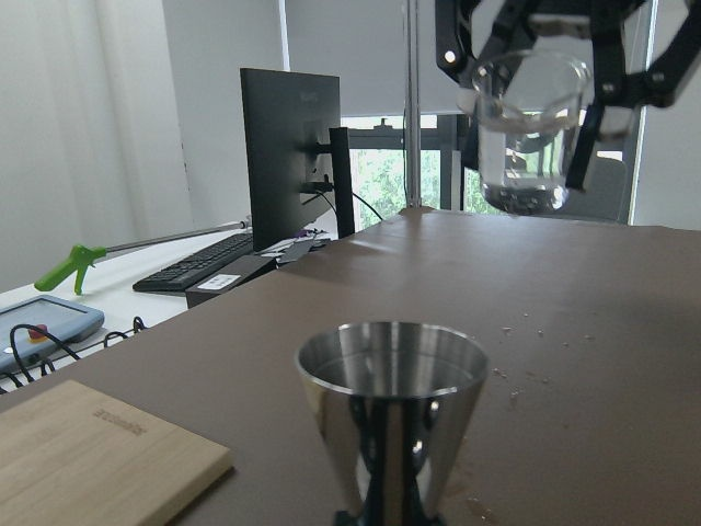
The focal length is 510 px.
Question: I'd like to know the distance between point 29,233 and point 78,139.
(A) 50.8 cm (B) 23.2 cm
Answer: (A) 50.8 cm

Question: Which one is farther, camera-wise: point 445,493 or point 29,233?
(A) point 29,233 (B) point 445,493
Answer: (A) point 29,233

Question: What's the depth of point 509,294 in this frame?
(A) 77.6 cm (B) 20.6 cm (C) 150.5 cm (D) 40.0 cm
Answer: (A) 77.6 cm

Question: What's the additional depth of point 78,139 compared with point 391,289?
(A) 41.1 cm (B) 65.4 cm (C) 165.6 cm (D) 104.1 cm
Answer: (C) 165.6 cm

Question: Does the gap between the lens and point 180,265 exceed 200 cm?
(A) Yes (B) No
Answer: (B) No

